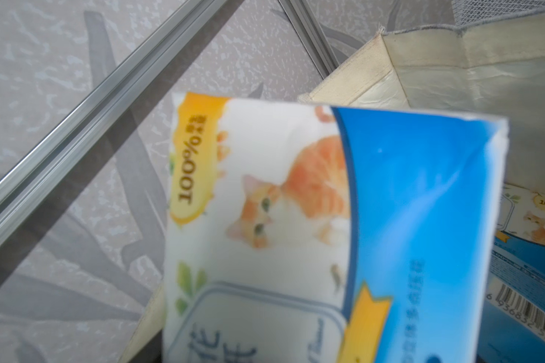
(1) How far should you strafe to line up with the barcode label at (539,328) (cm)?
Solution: right: 12.6
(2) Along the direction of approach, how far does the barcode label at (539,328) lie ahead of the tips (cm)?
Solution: 2.3
